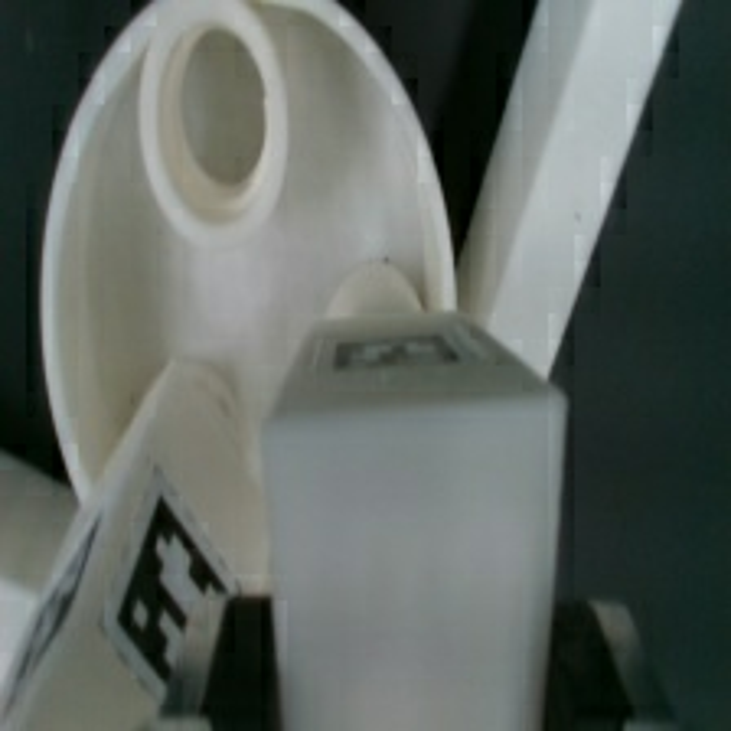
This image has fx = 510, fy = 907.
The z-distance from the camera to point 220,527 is 12.3 centimetres.
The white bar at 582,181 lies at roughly 13.2 centimetres from the camera.
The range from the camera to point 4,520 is 13.8 centimetres.
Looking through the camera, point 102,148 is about 12.3 centimetres away.
